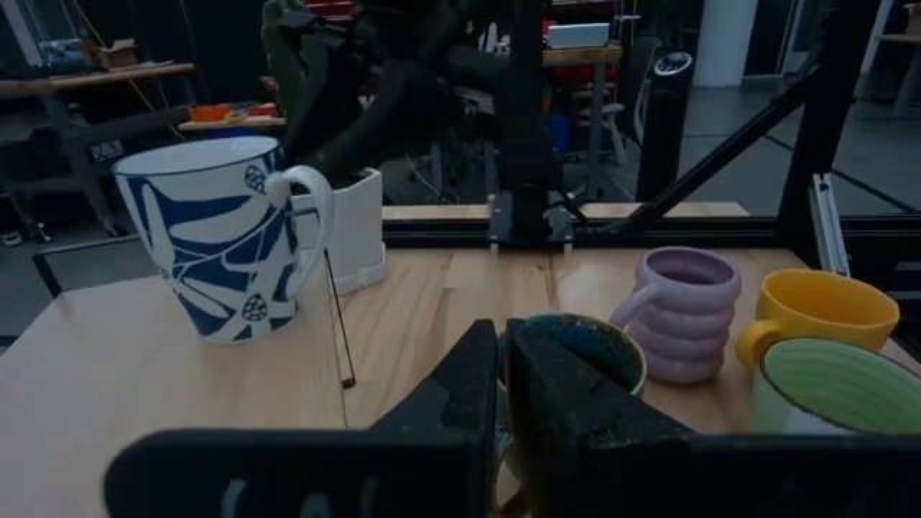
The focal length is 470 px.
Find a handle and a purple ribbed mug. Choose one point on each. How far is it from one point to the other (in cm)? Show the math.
Handle: pixel (766, 330), depth ~ 35.8 cm
Purple ribbed mug: pixel (677, 314), depth ~ 38.8 cm
Offset in the image plane ~ 5.7 cm
Depth offset = 38.8 - 35.8 = 3.0 cm
Straight-line distance = sqrt(offset in the image plane**2 + depth offset**2) = sqrt(5.7**2 + 3.0**2) = 6.4 cm
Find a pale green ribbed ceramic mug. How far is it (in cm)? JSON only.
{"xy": [832, 389], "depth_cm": 30.5}
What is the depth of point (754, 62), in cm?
517.4
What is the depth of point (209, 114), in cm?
286.9
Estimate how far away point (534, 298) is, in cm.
57.3
